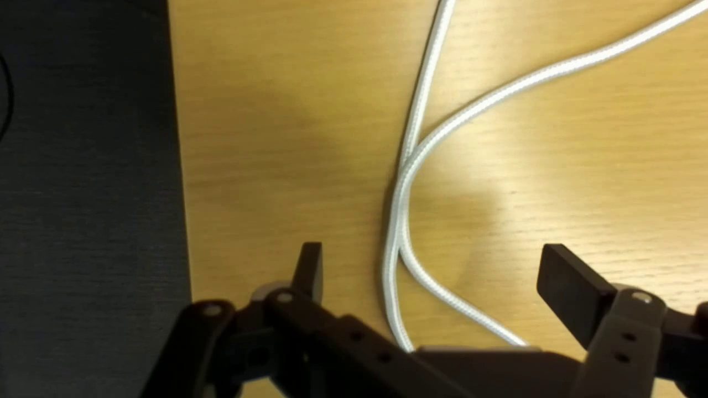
**Estimate the distance between the camera and the surface at x=388, y=199. (Unit: millimetres) A rough figure will do. Digits only.**
201

**How much extra depth does the surface at x=175, y=288 have over the surface at x=435, y=310 in millimetres? A rough figure will do. Digits only.**
1108

**So how far away from us is the surface at x=397, y=37 in this picture in millimetres? A rough figure will do. Digits only.**
185

**distance from camera to the surface at x=136, y=206 in millimetres? A rough figure will do. Digits only.**
1247

**What's the depth of the surface at x=656, y=342 in this frame in millimetres? A rough figure will do. Digits only.**
90

